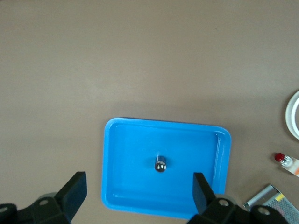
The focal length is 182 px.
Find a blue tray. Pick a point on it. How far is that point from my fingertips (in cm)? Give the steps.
Where the fingertips would meet: pixel (139, 182), depth ≈ 16.4 cm
Blue tray: pixel (131, 154), depth ≈ 51.6 cm
Forward = object depth − fingertip depth = 51.6 − 16.4 = 35.2 cm
Right of the fingertips ≈ -4.5 cm
Down from the fingertips ≈ 5.2 cm
Distance = √(forward² + right² + down²) = √(35.2² + (-4.5)² + 5.2²) = 35.9 cm
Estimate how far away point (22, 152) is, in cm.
53.9
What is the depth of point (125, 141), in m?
0.512
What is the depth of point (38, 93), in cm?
51.6
